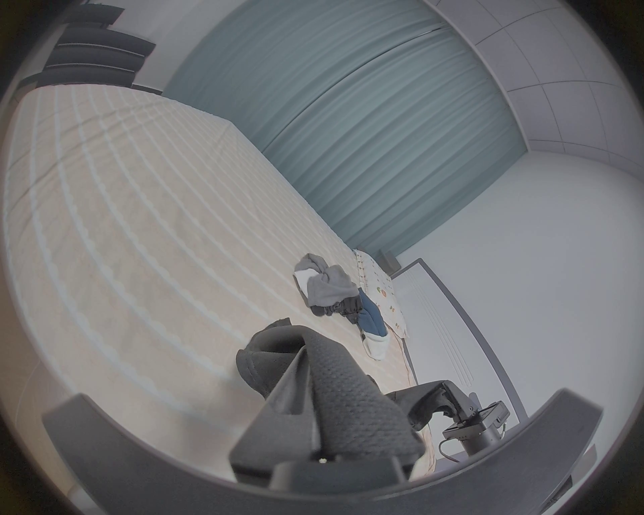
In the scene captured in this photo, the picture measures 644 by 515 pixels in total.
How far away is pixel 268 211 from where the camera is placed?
0.692 metres

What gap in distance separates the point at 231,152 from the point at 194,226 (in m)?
0.631

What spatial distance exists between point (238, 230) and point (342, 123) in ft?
4.665

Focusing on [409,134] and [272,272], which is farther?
[409,134]

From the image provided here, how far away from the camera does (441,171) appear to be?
1377 millimetres

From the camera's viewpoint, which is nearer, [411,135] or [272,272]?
[272,272]

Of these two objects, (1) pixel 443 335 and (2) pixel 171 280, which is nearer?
(2) pixel 171 280

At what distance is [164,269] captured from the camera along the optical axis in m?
0.235

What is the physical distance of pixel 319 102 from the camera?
3.932ft

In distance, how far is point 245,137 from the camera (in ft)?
3.580

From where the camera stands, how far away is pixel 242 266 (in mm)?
398

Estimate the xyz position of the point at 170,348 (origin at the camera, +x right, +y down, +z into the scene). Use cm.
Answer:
(-21.3, 13.0, 18.0)

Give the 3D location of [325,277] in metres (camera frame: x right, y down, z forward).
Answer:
(0.013, 0.064, 0.547)

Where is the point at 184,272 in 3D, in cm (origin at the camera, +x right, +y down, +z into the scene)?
(-24.9, 2.9, 26.6)

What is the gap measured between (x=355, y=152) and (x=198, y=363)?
66.36 inches

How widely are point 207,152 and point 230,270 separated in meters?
0.550

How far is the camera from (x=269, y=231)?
59.6 centimetres

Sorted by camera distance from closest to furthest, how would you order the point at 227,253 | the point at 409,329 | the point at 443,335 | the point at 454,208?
the point at 227,253 → the point at 443,335 → the point at 409,329 → the point at 454,208

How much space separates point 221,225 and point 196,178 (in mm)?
192

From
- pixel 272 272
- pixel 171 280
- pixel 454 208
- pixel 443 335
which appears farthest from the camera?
pixel 454 208

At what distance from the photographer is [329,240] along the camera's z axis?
1.141 m

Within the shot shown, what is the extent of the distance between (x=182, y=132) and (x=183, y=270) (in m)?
0.629

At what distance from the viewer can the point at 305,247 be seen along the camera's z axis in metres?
0.766
